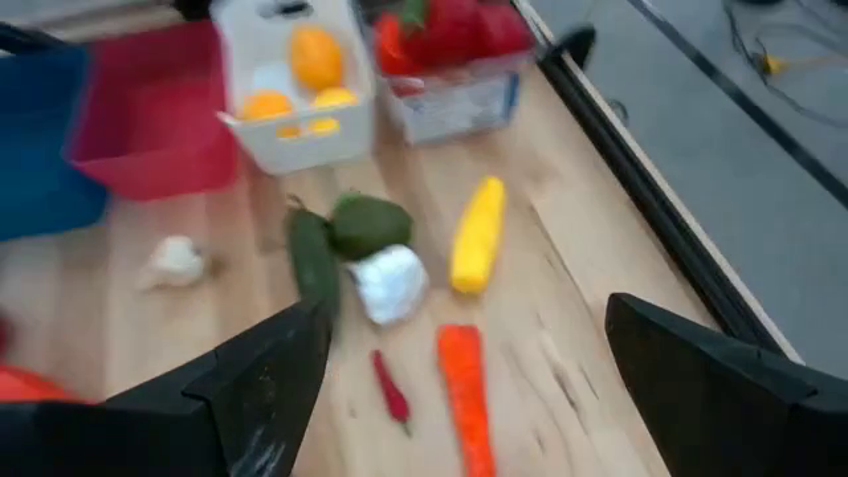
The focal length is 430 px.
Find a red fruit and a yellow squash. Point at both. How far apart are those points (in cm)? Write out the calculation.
Red fruit: pixel (505, 32), depth ≈ 37.9 cm
Yellow squash: pixel (475, 240), depth ≈ 36.0 cm
Gap in the image plane ≈ 18.6 cm
Depth gap = 37.9 - 36.0 = 1.9 cm
Total distance = √(gap in the image plane² + depth gap²) = √(18.6² + 1.9²) = 18.7 cm
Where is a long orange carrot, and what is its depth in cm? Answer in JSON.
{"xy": [457, 339], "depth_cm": 32.0}
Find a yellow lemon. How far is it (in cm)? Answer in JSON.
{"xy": [322, 123], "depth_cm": 39.3}
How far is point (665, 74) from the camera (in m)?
1.740
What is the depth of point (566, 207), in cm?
41.9
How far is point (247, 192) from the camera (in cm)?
43.2
